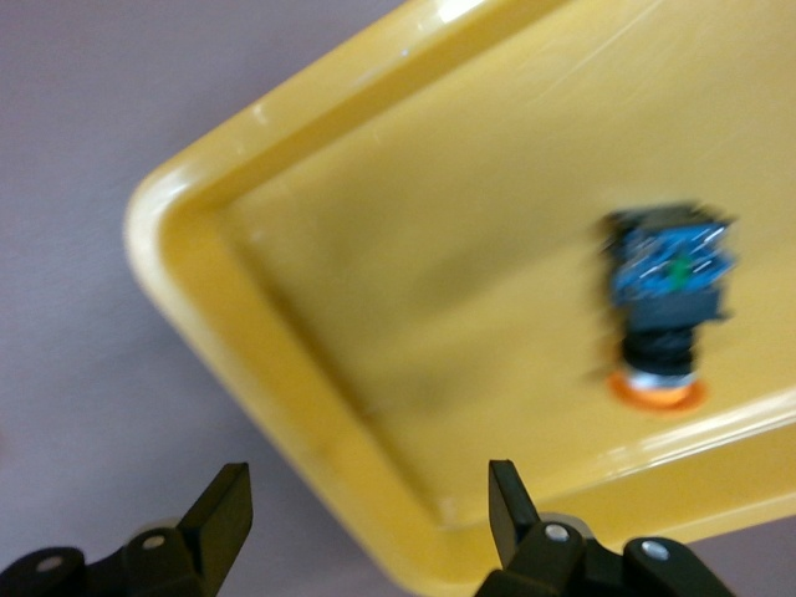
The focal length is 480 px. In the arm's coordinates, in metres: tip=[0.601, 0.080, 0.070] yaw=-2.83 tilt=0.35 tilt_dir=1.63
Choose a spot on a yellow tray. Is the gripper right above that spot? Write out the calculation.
Yellow tray: pixel (371, 249)
Going straight down, the gripper lands at: (390, 359)
Error right in the picture ≈ -0.006 m
Error up in the picture ≈ 0.056 m
Picture right, in the arm's axes = (cos(yaw), sin(yaw)) = (cos(-2.83), sin(-2.83)) = (-0.952, -0.307)
Picture up, in the arm's axes = (-sin(yaw), cos(yaw)) = (0.307, -0.952)
Move = error right × picture right + error up × picture up = -0.006 × (-0.952, -0.307) + 0.056 × (0.307, -0.952) = (0.023, -0.051) m
New position = tip + move = (0.601, 0.080) + (0.023, -0.051) = (0.624, 0.029) m
Distance to move = √(0.023² + (-0.051)²) = 0.056 m
Lined up (within 0.02 m)? 0.056 ≥ 0.02, so no
